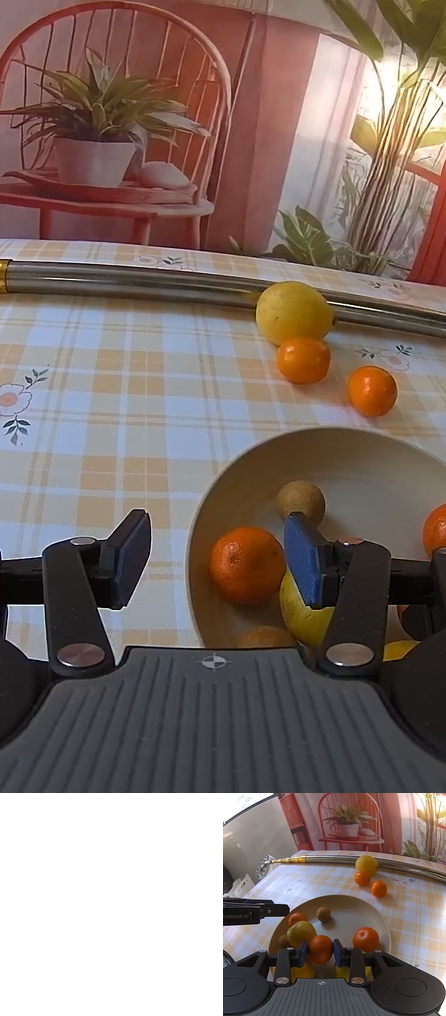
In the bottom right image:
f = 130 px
The range from the camera to the orange at x=320, y=949 is 4.8 in.
In this photo, of the cream plate at x=369, y=911 and point x=377, y=845, the more distant one is point x=377, y=845.
A straight line from the cream plate at x=369, y=911 to the orange at x=320, y=949 would be 5.0 in long.
